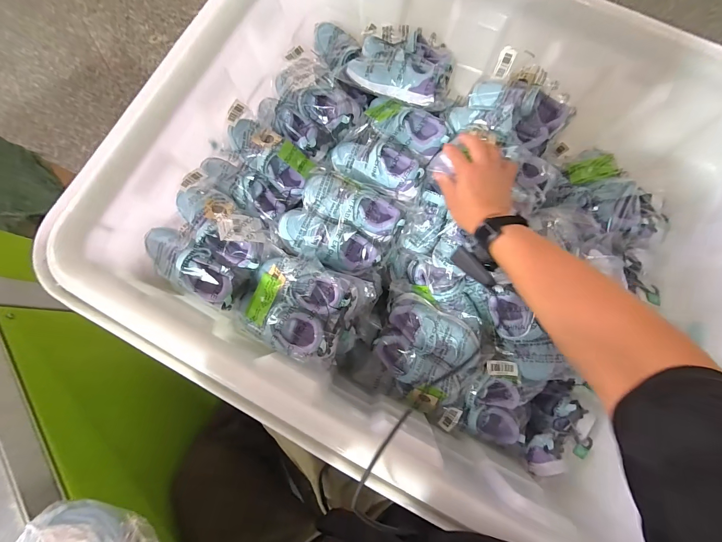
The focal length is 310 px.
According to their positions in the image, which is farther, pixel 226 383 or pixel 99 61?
pixel 99 61

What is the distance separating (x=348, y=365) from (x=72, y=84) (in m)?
1.644

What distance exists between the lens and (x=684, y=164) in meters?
0.579

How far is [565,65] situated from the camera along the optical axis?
538 millimetres

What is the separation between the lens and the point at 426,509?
0.352 meters

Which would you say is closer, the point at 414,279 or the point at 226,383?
the point at 226,383

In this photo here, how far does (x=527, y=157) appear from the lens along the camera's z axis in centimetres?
53.0

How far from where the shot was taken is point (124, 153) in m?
0.467

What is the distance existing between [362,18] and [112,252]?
2.137 ft

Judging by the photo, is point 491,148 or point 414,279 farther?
point 414,279

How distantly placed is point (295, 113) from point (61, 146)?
1208 mm

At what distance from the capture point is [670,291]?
567 millimetres

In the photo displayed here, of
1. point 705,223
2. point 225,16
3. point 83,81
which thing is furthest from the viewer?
point 83,81

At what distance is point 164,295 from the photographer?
0.487 meters

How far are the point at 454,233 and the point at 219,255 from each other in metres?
0.395

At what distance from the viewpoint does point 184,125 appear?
517 millimetres

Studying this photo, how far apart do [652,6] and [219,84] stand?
5.671 feet

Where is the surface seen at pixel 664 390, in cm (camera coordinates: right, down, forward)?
(21.5, 8.5, 22.2)

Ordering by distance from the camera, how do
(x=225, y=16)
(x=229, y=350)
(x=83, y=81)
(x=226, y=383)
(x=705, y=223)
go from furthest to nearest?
(x=83, y=81), (x=705, y=223), (x=225, y=16), (x=229, y=350), (x=226, y=383)

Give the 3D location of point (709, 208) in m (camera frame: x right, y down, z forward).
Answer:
(0.640, -0.115, 0.577)

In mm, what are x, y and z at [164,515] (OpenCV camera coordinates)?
(-295, 366, 470)

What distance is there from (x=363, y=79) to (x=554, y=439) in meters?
0.737

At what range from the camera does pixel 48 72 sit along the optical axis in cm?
133.2
